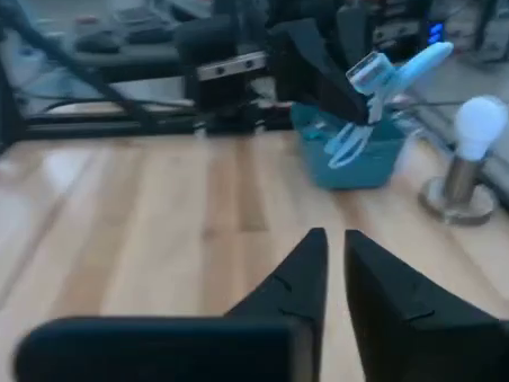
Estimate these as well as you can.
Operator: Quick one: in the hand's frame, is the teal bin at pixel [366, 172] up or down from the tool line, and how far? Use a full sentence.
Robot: The up/down move of the end effector in its own frame that lines it up with the teal bin at pixel [366, 172] is 4 inches down.
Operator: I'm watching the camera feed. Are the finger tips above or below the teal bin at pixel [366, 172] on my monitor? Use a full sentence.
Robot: The finger tips appear below the teal bin at pixel [366, 172] in the camera image.
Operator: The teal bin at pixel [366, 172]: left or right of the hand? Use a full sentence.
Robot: To reach the teal bin at pixel [366, 172], the hand has to go right.
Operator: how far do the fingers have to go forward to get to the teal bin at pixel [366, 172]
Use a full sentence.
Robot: In the pointing direction, the distance still to close between the jaws and the teal bin at pixel [366, 172] is 15 inches.
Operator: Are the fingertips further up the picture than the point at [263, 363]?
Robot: Yes.
